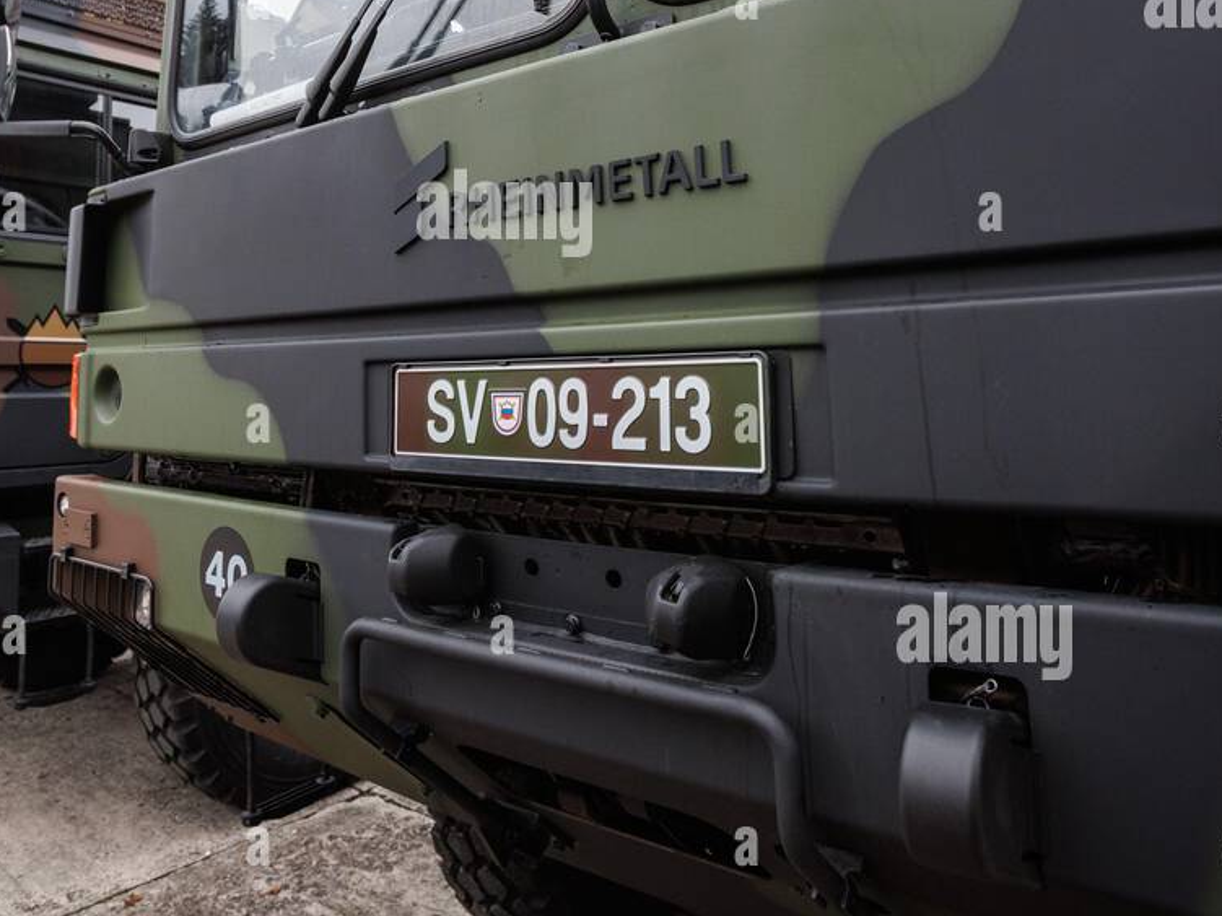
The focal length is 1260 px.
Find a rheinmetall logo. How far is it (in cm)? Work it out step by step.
Pixel: (552, 194)
Endpoints: (396, 215), (742, 168)
Span in pixels = sqrt((742 - 396)^2 + (215 - 168)^2) = 349 px
Actual span: about 37.3 cm
Depth = focal length * actual span / span in pixels = 1260 * 37.3 / 349 = 134.7 cm
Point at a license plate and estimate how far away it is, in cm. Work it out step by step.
Pixel: (589, 414)
Endpoints: (396, 414), (767, 418)
Span in pixels = sqrt((767 - 396)^2 + (418 - 414)^2) = 371 px
Actual span: about 37.9 cm
Depth = focal length * actual span / span in pixels = 1260 * 37.9 / 371 = 128.7 cm
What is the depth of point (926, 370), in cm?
106.6
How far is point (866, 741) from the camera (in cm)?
107.1
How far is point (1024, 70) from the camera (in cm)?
102.1
